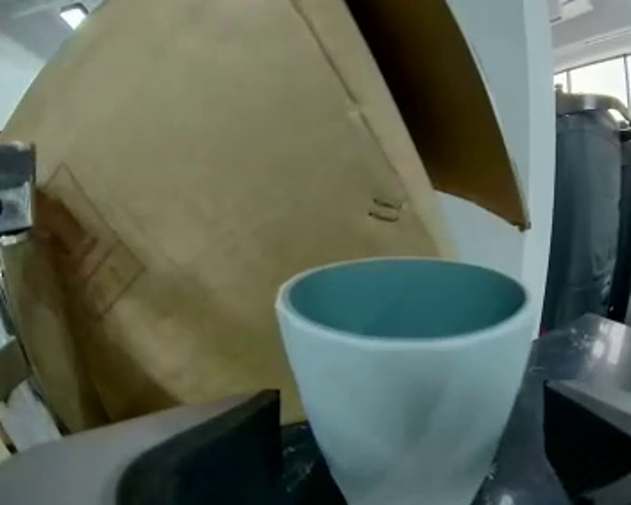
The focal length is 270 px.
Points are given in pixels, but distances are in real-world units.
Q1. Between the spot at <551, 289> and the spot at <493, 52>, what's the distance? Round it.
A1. 70 cm.

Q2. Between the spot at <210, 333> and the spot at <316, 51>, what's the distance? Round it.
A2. 15 cm.

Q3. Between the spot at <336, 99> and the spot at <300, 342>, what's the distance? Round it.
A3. 11 cm.

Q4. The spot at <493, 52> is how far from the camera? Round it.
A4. 45 cm.

